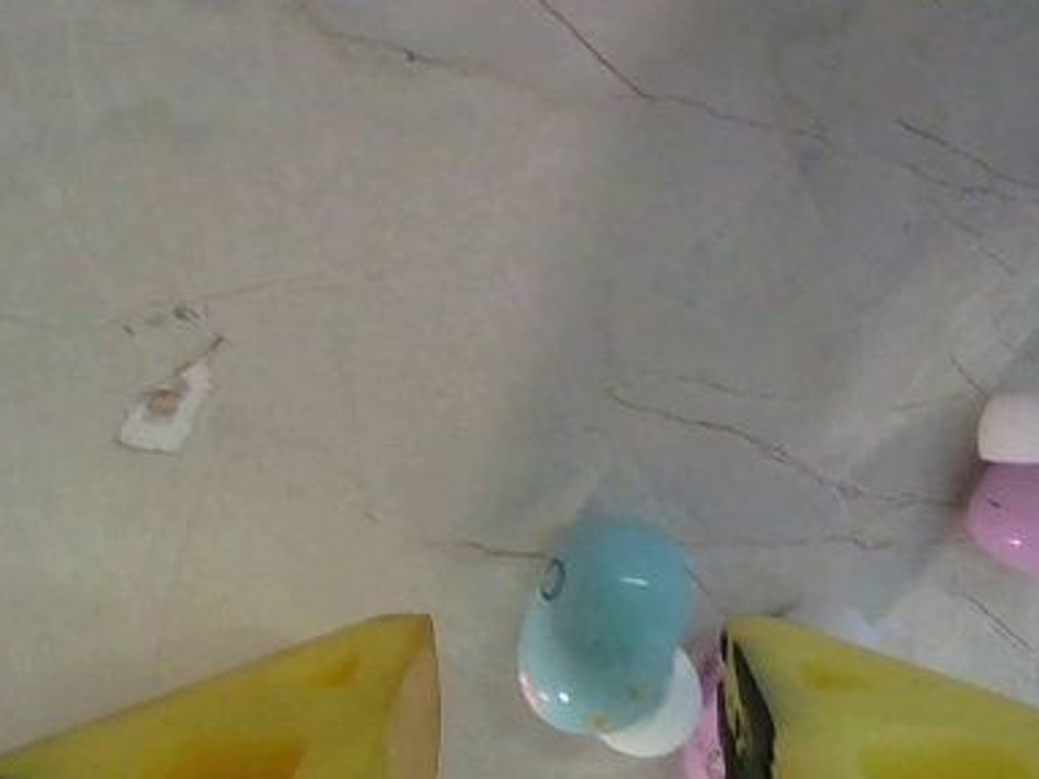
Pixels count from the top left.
Q: The pink bud won't move. To reach it, does the blue earbud go up or down in the image?
A: down
Q: Which way, right or left, should the pink bud be shifted to be centred horizontally in the image?
A: left
Q: Is the blue earbud narrow enough to be grasped by fingers that can open only to 4 cm? Write 1 for yes and 0 for no.
A: 1
